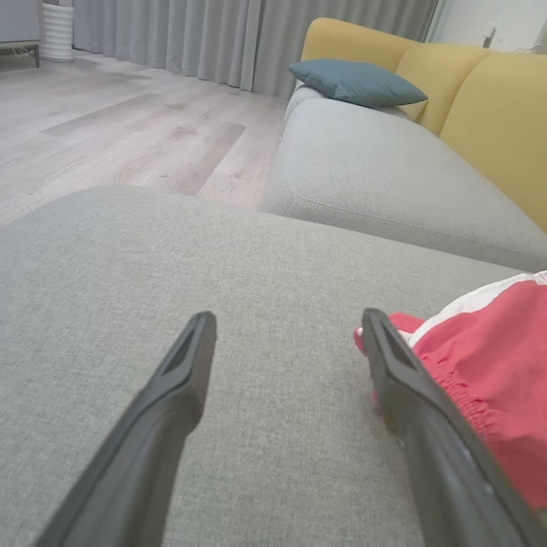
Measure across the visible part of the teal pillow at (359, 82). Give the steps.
Physical size ~ 65.1 cm
Edges: (289, 66), (426, 98)
Size in pixels = sqrt((426 - 289)**2 + (98 - 66)**2) = 141 px
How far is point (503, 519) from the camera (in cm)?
5.3
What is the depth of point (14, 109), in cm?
164.0
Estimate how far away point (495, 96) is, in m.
1.133
